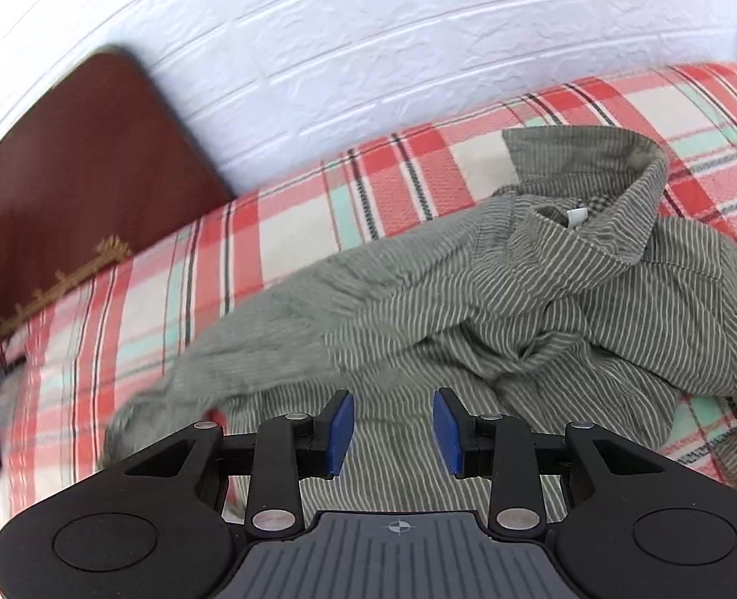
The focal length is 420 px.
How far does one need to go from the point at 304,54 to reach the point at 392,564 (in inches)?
15.69

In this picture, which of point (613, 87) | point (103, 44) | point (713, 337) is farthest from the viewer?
point (613, 87)

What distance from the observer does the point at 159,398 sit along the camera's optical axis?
0.33 metres

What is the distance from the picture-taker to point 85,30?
0.831 feet

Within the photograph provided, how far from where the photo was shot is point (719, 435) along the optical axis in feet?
0.64

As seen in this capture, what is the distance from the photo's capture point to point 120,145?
13.87 inches

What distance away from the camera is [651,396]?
0.21 meters

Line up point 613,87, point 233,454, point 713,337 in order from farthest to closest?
point 613,87, point 713,337, point 233,454

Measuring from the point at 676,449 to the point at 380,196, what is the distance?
31.2 centimetres

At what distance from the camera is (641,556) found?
0.143 feet

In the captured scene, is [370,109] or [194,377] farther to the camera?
[370,109]

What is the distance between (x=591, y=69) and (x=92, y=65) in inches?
20.98

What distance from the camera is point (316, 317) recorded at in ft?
1.01

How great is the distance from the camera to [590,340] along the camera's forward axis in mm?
236

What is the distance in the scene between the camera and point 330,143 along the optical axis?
43.2 centimetres

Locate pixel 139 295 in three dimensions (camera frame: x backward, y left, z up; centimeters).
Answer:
(-41.6, 25.2, 0.5)

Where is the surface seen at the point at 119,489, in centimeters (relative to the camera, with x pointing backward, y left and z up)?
(-6.3, 4.7, -3.5)

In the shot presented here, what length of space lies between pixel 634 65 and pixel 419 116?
295mm

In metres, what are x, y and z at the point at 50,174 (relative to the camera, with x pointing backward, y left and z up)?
(-0.340, 0.341, 0.132)

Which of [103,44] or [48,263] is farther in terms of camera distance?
[48,263]

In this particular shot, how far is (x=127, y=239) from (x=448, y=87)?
0.40 metres

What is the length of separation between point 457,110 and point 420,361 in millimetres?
300
